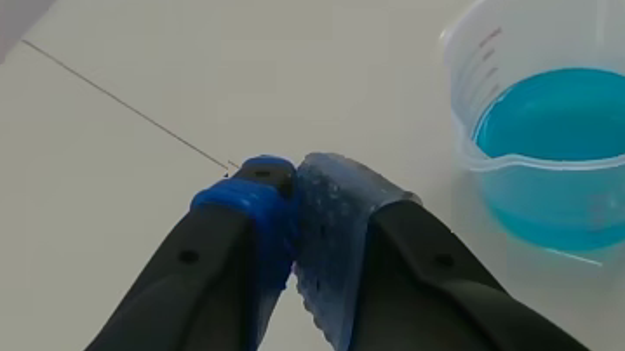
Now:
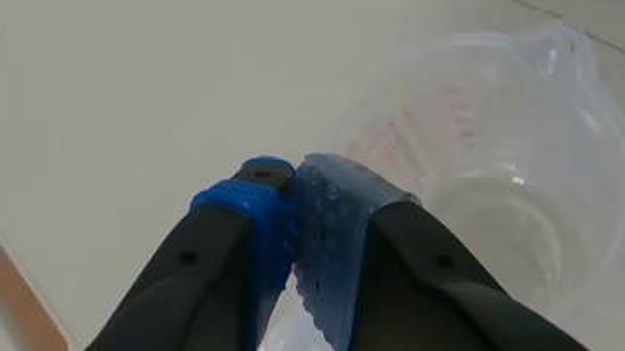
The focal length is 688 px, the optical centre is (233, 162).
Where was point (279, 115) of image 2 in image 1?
out of view
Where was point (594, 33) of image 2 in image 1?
hidden
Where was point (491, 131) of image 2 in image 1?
out of view
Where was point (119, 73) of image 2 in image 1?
out of view
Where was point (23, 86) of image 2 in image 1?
out of view
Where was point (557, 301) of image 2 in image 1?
out of view
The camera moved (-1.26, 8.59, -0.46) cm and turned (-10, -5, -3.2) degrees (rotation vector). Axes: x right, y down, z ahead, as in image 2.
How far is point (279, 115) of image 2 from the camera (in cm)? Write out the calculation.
In image 1: out of view, so can't triangulate
Depth by eye ≈ 32.9 cm
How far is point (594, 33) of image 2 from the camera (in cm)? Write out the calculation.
In image 1: hidden, so can't triangulate
Depth by eye ≈ 27.7 cm
